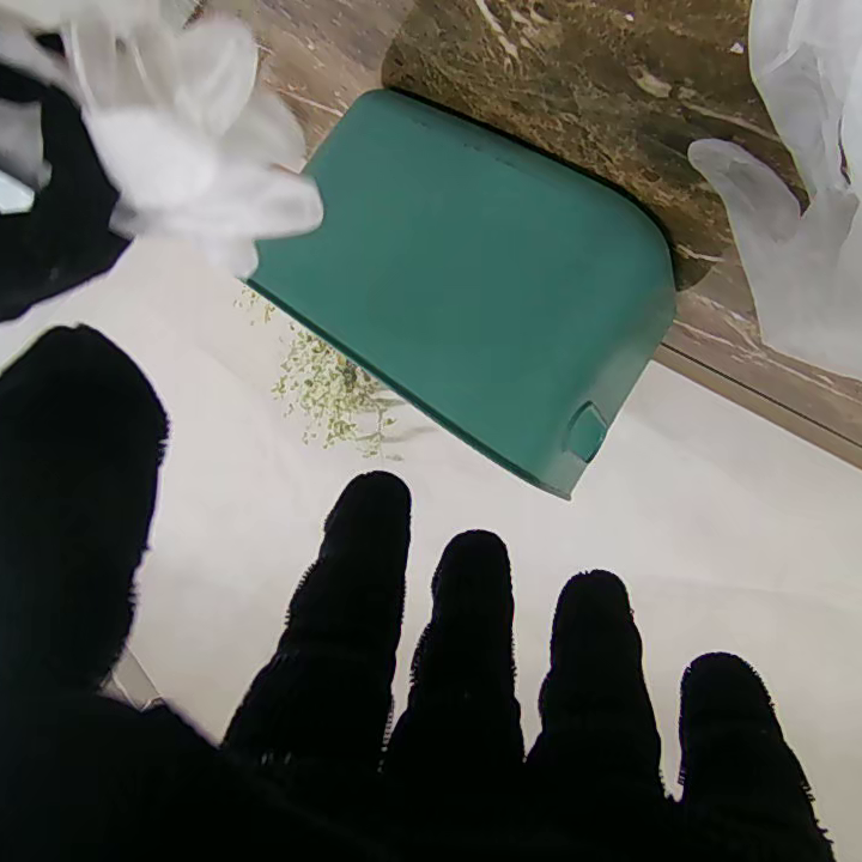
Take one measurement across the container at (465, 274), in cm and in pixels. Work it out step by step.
Actual span ≈ 14.6 cm
Edges: (400, 394), (546, 155)
Span in pixels = √((546 − 400)² + (394 − 155)²) = 280 px
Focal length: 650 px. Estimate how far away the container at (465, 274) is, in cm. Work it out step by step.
Distance = focal length × actual span / span in pixels = 650 × 14.6 / 280 = 33.9 cm
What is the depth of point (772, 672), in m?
0.53
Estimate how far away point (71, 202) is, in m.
0.21
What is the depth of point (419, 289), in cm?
34.7
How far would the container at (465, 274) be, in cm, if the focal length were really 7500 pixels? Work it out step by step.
Distance = focal length × actual span / span in pixels = 7500 × 14.6 / 280 = 391.1 cm
